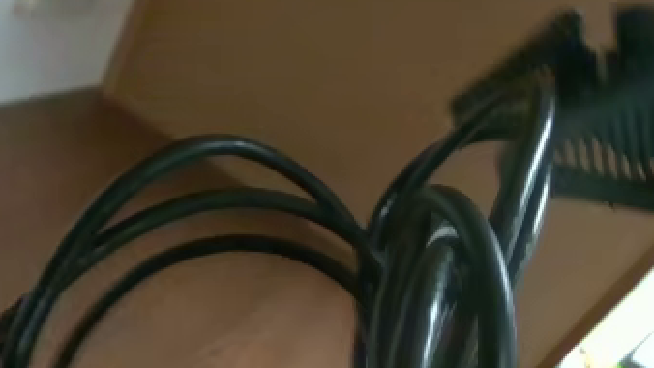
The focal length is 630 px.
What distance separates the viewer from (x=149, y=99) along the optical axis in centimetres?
104.3

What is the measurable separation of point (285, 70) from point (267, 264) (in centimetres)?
29.7

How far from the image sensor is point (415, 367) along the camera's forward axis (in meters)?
0.083

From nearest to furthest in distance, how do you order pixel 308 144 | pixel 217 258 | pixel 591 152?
pixel 591 152 → pixel 217 258 → pixel 308 144

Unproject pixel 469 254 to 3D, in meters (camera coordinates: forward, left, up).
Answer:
(0.098, -0.023, -0.011)

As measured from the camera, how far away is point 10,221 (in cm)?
68.1

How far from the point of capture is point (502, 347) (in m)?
0.096

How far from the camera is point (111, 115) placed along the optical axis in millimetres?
994

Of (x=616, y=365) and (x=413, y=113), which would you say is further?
(x=616, y=365)

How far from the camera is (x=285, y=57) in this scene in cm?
95.5

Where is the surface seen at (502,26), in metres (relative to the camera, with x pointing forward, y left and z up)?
(0.842, -0.237, 0.213)

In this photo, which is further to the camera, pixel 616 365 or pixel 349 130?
pixel 616 365

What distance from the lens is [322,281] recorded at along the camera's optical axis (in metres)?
0.881

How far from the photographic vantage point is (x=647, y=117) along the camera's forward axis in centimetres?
20.8

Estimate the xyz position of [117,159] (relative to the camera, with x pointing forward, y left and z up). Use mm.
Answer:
(891, 280, 31)

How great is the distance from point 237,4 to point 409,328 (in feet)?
3.034

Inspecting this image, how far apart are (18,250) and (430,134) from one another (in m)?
0.542

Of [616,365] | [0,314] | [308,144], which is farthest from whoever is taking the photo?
[616,365]

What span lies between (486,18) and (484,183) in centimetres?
23.3

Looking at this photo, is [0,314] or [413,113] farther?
[413,113]

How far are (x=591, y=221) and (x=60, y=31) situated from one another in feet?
2.532

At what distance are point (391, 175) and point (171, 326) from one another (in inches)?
16.59

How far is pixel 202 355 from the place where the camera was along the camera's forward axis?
0.643m
